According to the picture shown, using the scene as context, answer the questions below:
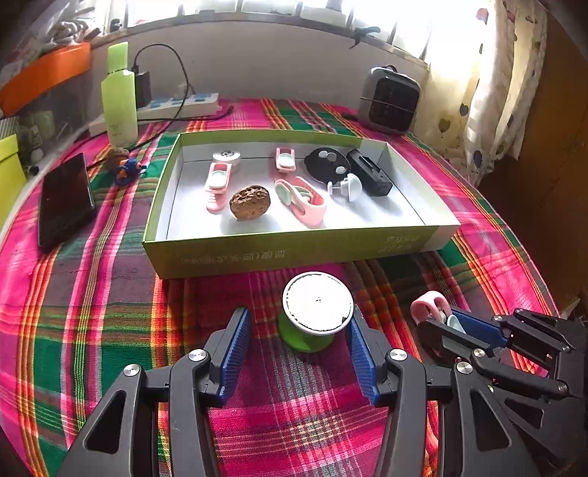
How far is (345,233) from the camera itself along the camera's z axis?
0.446 feet

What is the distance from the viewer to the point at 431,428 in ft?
0.280

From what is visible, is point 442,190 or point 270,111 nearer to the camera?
point 442,190

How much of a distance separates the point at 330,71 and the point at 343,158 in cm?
44.9

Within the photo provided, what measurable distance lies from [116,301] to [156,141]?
23.4cm

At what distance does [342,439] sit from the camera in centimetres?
8.4

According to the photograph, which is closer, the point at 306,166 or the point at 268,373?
the point at 268,373

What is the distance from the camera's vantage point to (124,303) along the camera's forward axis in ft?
0.371

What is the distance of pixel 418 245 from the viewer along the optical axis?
0.172m

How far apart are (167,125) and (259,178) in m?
0.208

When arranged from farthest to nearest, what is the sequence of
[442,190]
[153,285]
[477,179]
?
[477,179], [442,190], [153,285]

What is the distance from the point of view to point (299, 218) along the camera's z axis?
18.5 centimetres

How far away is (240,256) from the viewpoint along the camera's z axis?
5.09 inches

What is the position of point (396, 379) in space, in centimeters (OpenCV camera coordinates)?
(3.6, 4.9, 6.4)

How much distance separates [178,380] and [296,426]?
68 mm

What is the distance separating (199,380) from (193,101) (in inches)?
15.99

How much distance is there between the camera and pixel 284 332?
0.118m

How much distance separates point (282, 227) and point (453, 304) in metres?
0.155

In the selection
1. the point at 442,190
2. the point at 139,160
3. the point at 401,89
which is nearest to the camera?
the point at 139,160

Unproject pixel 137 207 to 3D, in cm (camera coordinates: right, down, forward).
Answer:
(-13.7, -2.9, 16.8)

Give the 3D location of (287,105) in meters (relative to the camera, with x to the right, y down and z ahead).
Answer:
(-0.013, -0.277, 0.426)

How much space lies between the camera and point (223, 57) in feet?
1.321

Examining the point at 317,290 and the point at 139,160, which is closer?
the point at 317,290
